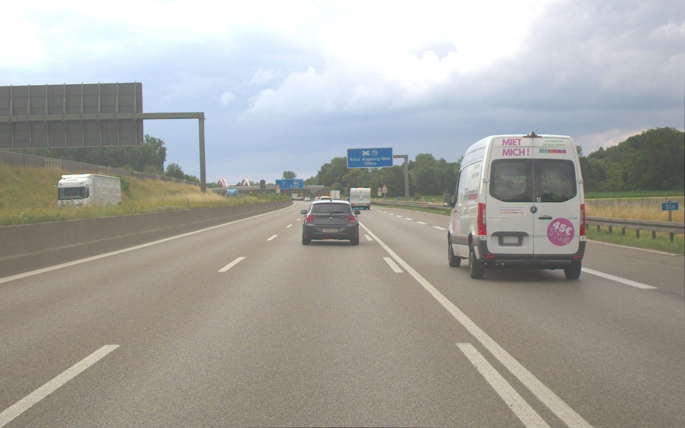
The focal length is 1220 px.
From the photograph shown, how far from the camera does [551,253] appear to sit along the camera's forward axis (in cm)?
2057

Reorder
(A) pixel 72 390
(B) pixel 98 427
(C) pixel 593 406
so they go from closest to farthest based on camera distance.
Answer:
(B) pixel 98 427
(C) pixel 593 406
(A) pixel 72 390

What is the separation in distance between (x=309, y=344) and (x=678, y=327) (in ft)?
14.8

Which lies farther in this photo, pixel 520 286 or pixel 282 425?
pixel 520 286

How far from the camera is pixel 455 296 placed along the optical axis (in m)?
18.5

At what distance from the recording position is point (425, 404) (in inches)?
352

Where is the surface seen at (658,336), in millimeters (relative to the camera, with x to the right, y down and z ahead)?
(3463, 1371, 13313)

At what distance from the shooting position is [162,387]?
31.9 ft

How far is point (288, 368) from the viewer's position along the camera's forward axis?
423 inches

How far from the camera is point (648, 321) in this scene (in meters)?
14.8

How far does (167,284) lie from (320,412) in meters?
12.5

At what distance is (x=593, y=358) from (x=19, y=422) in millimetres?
5625

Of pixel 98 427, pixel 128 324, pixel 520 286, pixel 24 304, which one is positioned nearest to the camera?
pixel 98 427

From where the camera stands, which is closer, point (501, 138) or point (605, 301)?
point (605, 301)

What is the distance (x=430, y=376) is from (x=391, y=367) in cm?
51

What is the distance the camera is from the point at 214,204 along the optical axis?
6569 cm

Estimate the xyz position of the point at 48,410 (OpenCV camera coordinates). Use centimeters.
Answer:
(-206, 141, 865)

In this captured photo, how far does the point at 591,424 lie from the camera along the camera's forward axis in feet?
26.7

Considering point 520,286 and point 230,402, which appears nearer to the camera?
point 230,402

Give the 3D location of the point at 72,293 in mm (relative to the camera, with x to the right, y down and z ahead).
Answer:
(-4090, 1274, 18646)

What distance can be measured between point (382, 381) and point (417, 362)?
1.24 meters

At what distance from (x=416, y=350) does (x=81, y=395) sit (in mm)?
4012

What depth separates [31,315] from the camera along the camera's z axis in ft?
50.4
